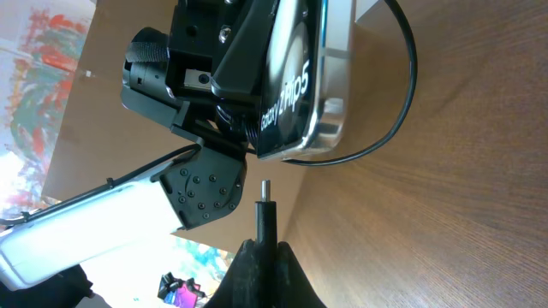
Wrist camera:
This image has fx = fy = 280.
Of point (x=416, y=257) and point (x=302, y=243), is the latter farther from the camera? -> Yes
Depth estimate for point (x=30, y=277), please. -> It's about 10.2 inches away.
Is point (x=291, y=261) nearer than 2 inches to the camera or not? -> No
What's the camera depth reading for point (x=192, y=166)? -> I'd say 9.1 inches.
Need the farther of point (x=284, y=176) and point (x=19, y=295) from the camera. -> Point (x=284, y=176) sits farther back.
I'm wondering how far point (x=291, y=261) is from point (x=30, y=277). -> Somewhere around 12.2 inches.
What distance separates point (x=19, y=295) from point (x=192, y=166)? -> Just about 8.6 inches.
